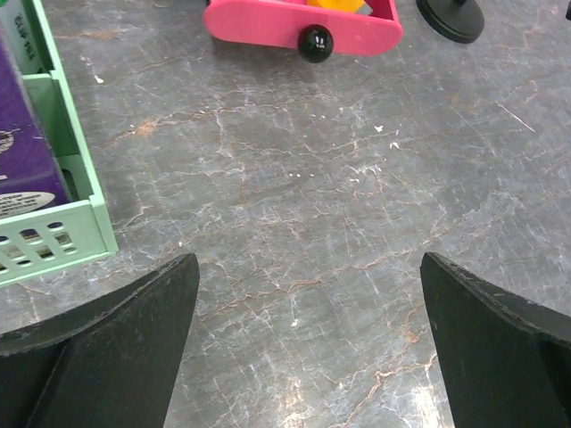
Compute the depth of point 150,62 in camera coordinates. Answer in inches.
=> 13.9 in.
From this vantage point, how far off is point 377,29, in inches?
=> 13.1 in.
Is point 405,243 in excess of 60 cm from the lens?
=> No.
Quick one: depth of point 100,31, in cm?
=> 35.0 cm.
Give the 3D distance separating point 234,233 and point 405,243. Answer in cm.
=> 16.3 cm.
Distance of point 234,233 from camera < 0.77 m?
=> Yes.
